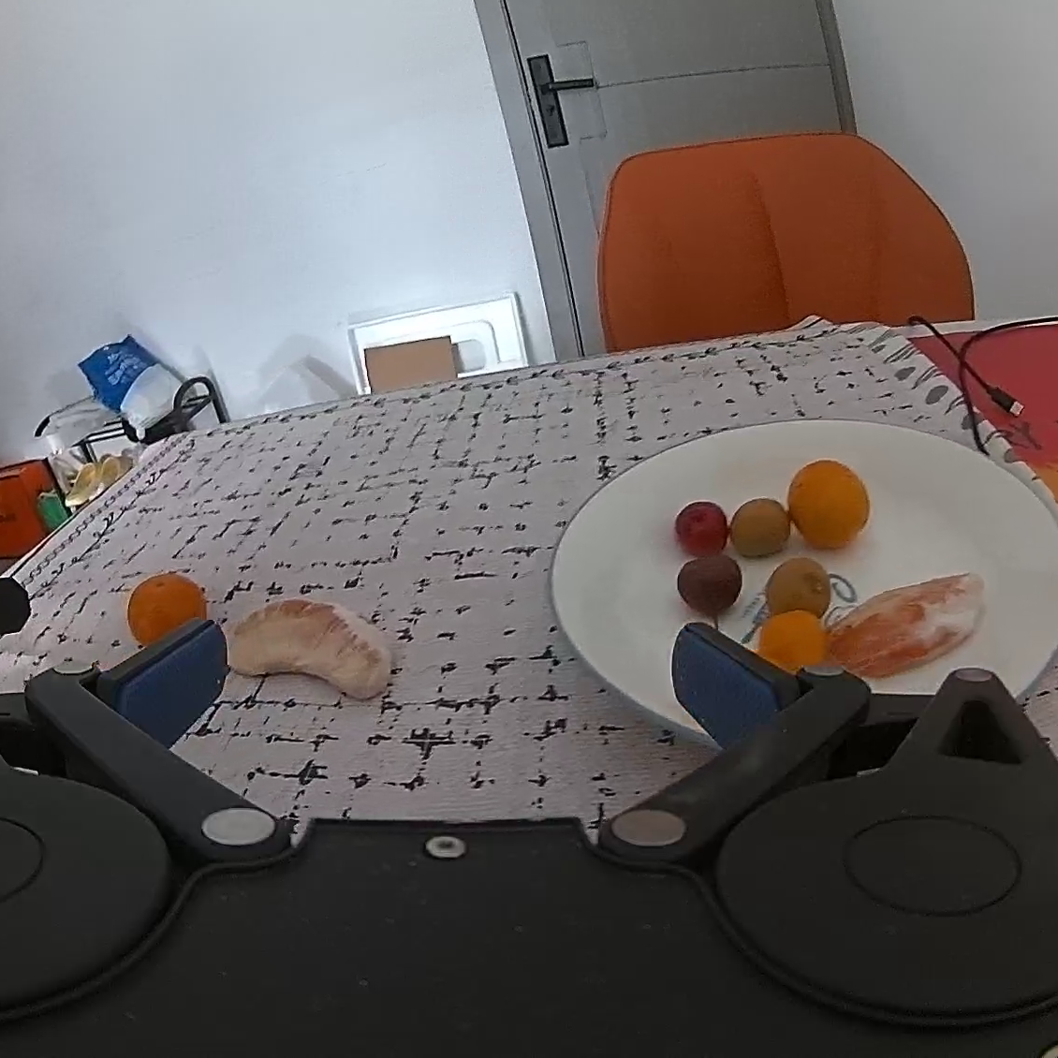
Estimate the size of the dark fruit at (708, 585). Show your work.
True size: about 2.6 cm
Edges: (692, 611), (727, 555)
Size in the image = sqrt((727 - 692)^2 + (611 - 555)^2) = 66 px
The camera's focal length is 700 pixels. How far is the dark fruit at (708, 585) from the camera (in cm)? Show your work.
Distance = focal length * true size / size in the image = 700 * 2.6 / 66 = 27.6 cm
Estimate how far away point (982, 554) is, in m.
0.22
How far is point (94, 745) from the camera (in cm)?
6.6
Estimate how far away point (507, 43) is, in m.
1.48
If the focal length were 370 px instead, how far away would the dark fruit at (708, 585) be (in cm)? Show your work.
Distance = focal length * true size / size in the image = 370 * 2.6 / 66 = 14.6 cm
